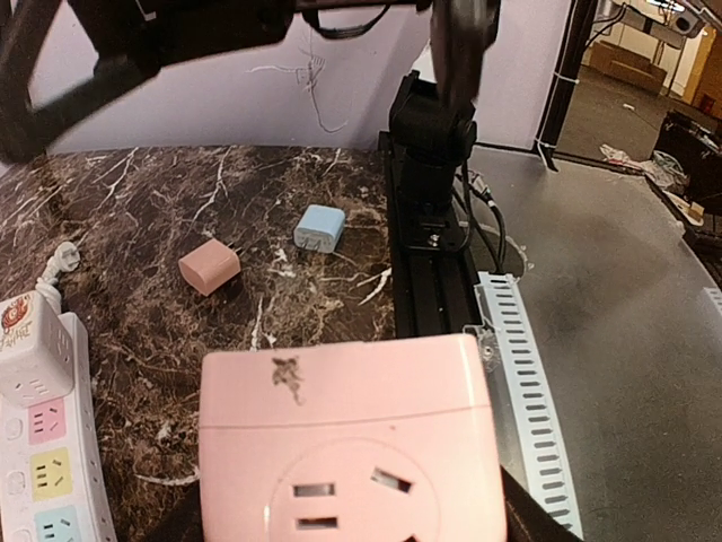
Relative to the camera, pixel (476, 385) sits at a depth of 7.2 cm.
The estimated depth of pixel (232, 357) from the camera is 7.4 cm.
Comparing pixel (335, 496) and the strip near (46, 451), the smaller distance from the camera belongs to pixel (335, 496).
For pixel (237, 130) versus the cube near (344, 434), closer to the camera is the cube near (344, 434).
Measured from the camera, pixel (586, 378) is 28.8 cm away.
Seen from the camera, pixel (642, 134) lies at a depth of 323.3 cm.
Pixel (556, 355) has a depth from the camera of 30.6 cm.
